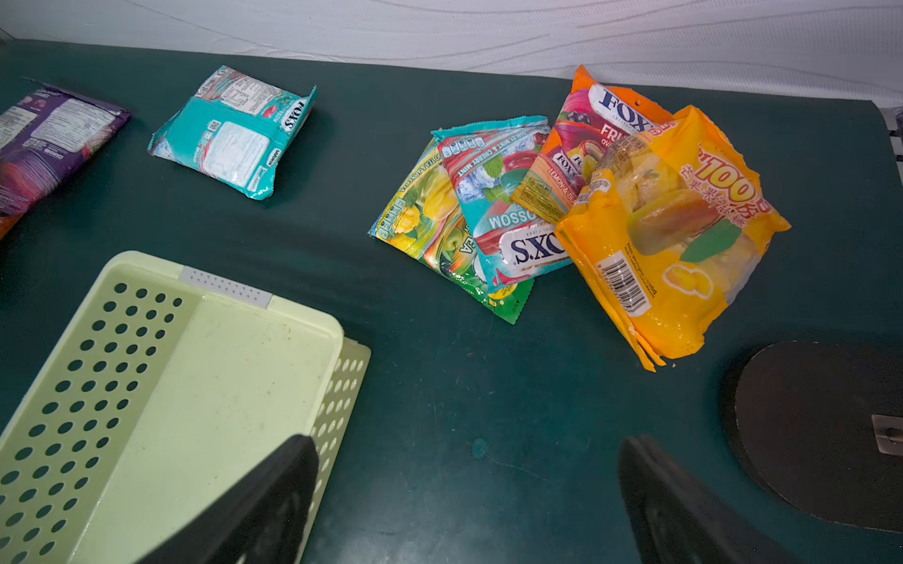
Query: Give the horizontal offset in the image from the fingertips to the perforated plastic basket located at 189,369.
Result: 26.0 cm left
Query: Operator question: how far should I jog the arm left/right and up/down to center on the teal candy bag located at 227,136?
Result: 26.1 cm left, 6.1 cm up
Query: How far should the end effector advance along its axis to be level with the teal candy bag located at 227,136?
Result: 31.1 cm
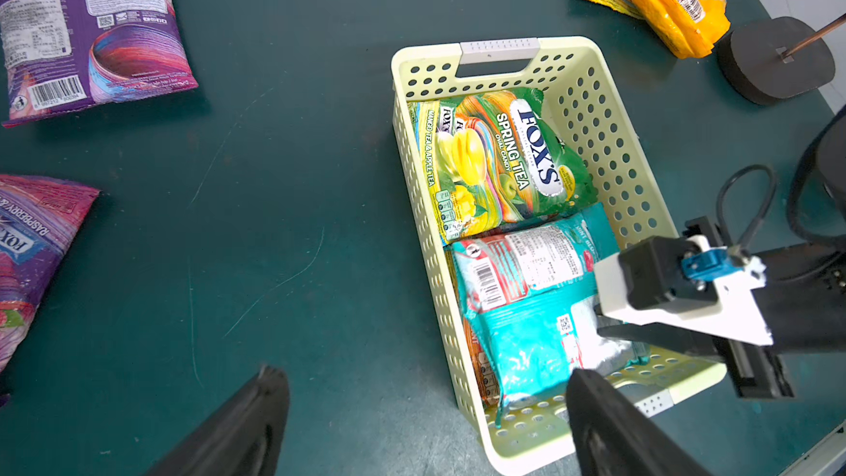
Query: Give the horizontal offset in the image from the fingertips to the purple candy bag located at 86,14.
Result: 30.0 cm left
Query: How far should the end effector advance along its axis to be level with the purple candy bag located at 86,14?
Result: 26.3 cm
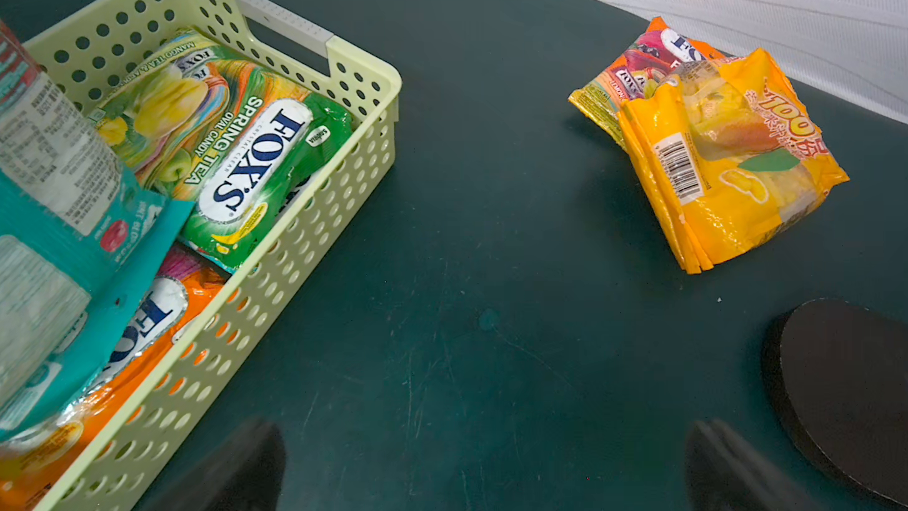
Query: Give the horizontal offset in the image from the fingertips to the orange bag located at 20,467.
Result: 22.1 cm left
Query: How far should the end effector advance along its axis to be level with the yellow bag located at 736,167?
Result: 24.1 cm
